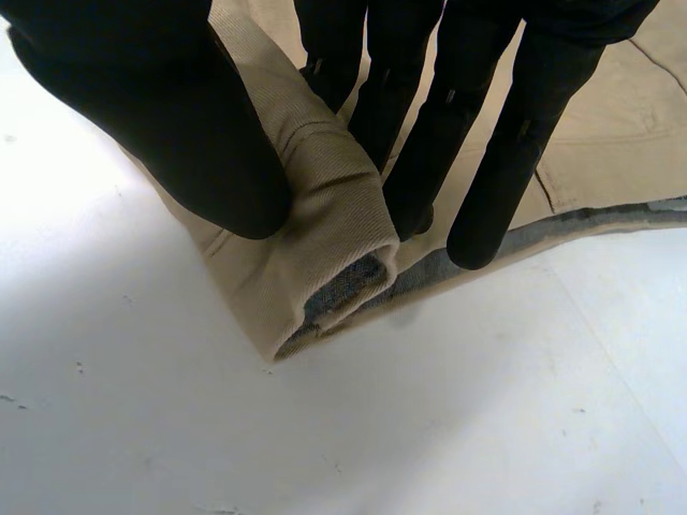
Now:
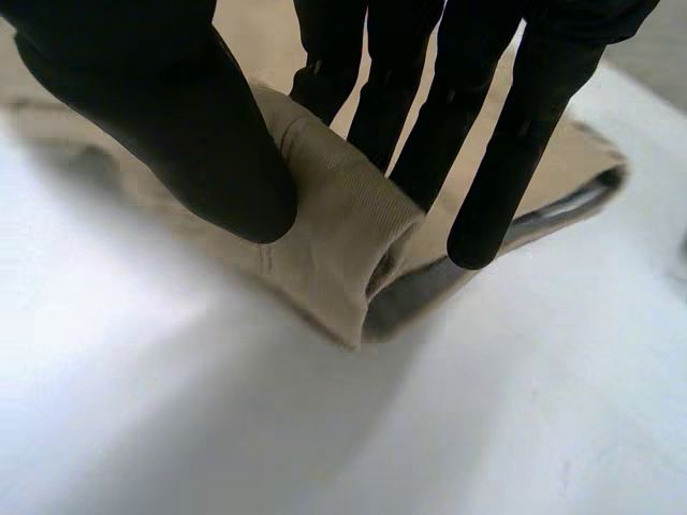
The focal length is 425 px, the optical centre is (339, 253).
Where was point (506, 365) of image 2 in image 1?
[560, 366]
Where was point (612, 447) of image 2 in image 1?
[657, 498]
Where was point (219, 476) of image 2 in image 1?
[190, 395]
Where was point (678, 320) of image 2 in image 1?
out of view
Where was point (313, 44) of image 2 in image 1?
on the gripper
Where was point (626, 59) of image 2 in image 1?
out of view
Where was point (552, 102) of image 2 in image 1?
on the gripper
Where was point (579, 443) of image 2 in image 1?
[619, 481]
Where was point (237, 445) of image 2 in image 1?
[221, 365]
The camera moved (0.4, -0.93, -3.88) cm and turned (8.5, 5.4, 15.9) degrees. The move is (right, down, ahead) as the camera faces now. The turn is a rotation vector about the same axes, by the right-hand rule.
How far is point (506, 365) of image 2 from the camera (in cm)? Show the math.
Match in image 1: (560, 366)
Lens distortion: small
With the camera's turn undone = (560, 366) rotated by (-8.5, -5.4, -15.9) degrees = (550, 368)
Disparity in x = 550 − 506 = 44 px
Pixels from centre = 550 − 339 = 211 px
Depth = (focal length × move right − pixels from centre × move ahead) ÷ disparity = (425 × 0.4 − 211 × (-3.88)) ÷ 44 = (170 − (-818.68)) ÷ 44 = 988.68 ÷ 44 = 22.5 cm
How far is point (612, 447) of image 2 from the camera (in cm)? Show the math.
Match in image 1: (657, 498)
Lens distortion: small
With the camera's turn undone = (657, 498) rotated by (-8.5, -5.4, -15.9) degrees = (684, 471)
Disparity in x = 684 − 612 = 72 px
Pixels from centre = 684 − 339 = 345 px
Depth = (focal length × move right − pixels from centre × move ahead) ÷ disparity = (425 × 0.4 − 345 × (-3.88)) ÷ 72 = (170 − (-1338.6)) ÷ 72 = 1508.6 ÷ 72 = 21.0 cm
